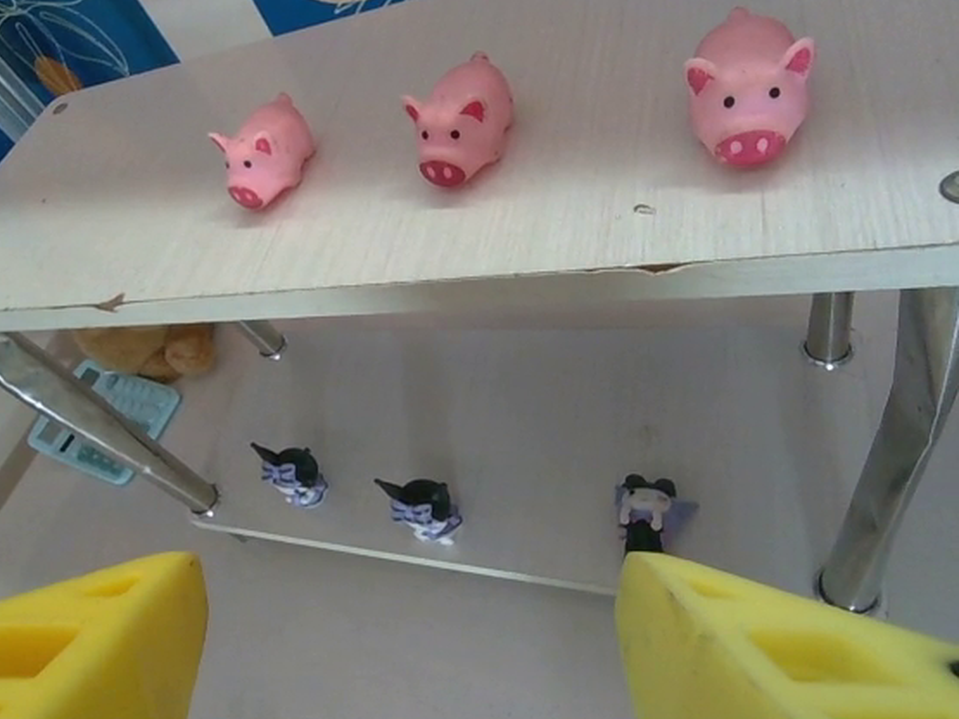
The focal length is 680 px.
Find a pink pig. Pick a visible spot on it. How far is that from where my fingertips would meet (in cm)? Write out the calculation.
Where the fingertips would meet: pixel (412, 586), depth ≈ 9.4 cm
Pink pig: pixel (749, 68), depth ≈ 18.3 cm
Forward = object depth - fingertip depth = 18.3 - 9.4 = 8.9 cm
Right of the fingertips ≈ 9.3 cm
Down from the fingertips ≈ -10.9 cm
Straight-line distance = sqrt(forward^2 + right^2 + down^2) = sqrt(8.9^2 + 9.3^2 + (-10.9)^2) = 16.9 cm
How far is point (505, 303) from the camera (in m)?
0.217
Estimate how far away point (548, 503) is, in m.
0.461
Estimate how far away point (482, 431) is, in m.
0.515
